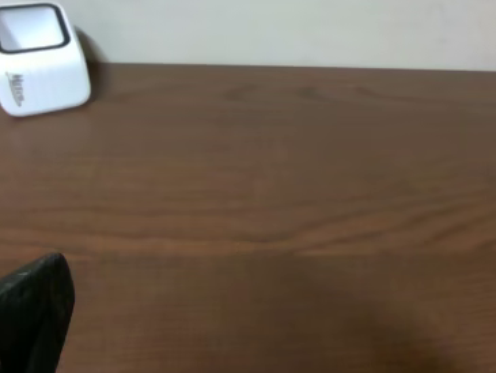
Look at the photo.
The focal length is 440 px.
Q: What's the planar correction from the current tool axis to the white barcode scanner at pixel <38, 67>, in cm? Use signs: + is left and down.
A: (25.3, 5.2)
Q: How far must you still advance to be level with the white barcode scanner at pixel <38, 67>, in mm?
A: 351
